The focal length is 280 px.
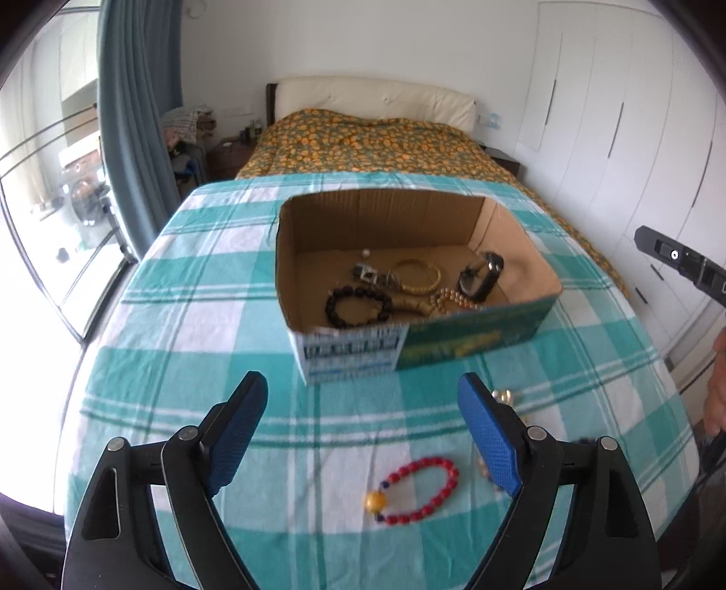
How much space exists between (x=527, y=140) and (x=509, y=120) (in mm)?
259

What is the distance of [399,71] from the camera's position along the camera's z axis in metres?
1.72

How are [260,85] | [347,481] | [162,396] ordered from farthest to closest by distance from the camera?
[260,85] → [162,396] → [347,481]

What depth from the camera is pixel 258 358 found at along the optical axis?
0.881ft

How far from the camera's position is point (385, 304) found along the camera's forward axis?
31.5 cm

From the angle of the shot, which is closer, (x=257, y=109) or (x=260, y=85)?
(x=260, y=85)

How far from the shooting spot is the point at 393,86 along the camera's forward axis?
5.637 ft

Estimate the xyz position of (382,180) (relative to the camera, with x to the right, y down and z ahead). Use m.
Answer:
(0.051, -0.275, 0.604)

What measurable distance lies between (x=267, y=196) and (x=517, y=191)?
659mm

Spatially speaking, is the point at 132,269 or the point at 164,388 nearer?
the point at 164,388

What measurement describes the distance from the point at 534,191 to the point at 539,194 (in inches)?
2.87

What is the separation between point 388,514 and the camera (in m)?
0.17

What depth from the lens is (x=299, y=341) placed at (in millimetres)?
202

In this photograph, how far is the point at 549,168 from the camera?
6.222 ft

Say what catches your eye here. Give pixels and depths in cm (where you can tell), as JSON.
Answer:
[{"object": "open cardboard box", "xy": [353, 359], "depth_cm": 23.3}, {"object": "black bead bracelet", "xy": [358, 307]}, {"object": "black watch", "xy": [481, 277]}, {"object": "gold bangle", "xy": [415, 275]}, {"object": "red bead bracelet", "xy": [420, 490]}]

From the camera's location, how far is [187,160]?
1.58 metres

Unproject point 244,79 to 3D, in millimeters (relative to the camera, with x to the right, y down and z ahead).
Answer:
(-943, -1795, 1596)

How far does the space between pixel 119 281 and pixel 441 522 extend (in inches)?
81.21
